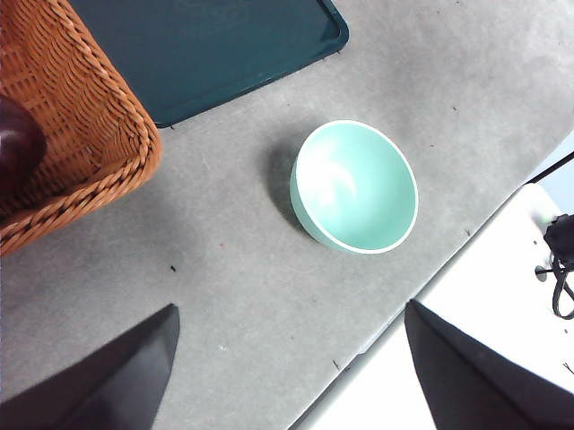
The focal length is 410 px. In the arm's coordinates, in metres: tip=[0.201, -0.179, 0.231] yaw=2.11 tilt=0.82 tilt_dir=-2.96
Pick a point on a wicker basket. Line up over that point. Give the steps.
Wicker basket: at (104, 145)
Where the gripper would land: (196, 357)
Offset right in the image ≈ -0.084 m
Offset up in the image ≈ 0.142 m
Image right, in the arm's axes = (cos(yaw), sin(yaw)) = (cos(2.11), sin(2.11)) = (-0.513, 0.858)
Image up, in the arm's axes = (-sin(yaw), cos(yaw)) = (-0.858, -0.513)
Move = offset right * image right + offset up * image up = -0.084 * (-0.513, 0.858) + 0.142 * (-0.858, -0.513) = (-0.079, -0.145) m
Target = tip + move = (0.201, -0.179) + (-0.079, -0.145) = (0.122, -0.324) m
Distance to move = sqrt((-0.079)^2 + (-0.145)^2) = 0.165 m
Lined up before moving (within 0.02 m)? 0.165 >= 0.02, so no
